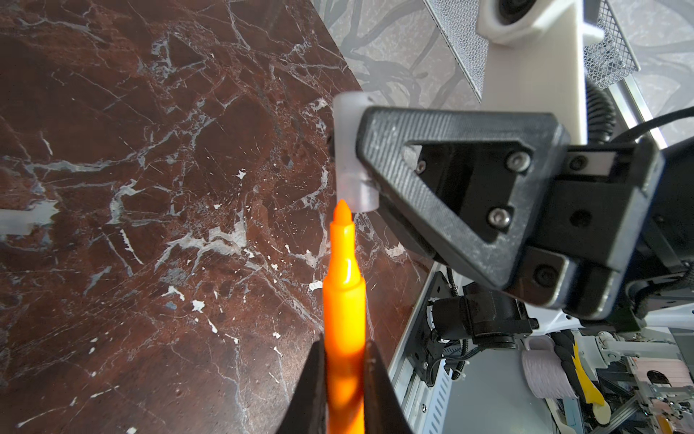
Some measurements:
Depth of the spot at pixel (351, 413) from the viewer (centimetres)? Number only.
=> 6.1
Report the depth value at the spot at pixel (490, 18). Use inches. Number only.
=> 4.6
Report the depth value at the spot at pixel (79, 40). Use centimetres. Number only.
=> 22.9
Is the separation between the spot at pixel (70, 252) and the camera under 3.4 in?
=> nope
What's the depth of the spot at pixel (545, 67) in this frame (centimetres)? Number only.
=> 11.3
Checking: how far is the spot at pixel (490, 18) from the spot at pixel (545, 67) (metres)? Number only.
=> 0.034
